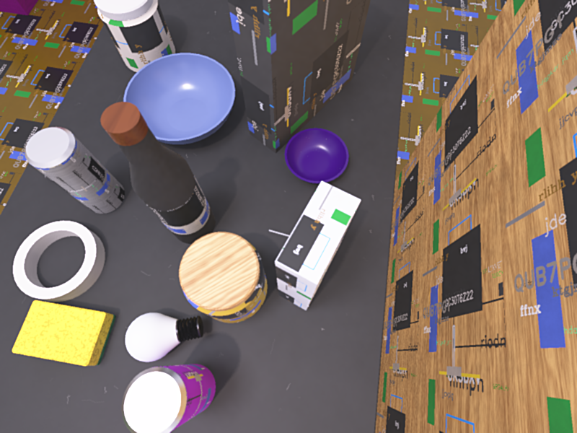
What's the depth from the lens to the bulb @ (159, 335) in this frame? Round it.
roughly 15 inches

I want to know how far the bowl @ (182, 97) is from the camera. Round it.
roughly 22 inches

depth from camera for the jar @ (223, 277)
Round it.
roughly 14 inches

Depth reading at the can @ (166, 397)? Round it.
roughly 11 inches

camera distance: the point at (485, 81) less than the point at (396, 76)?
no

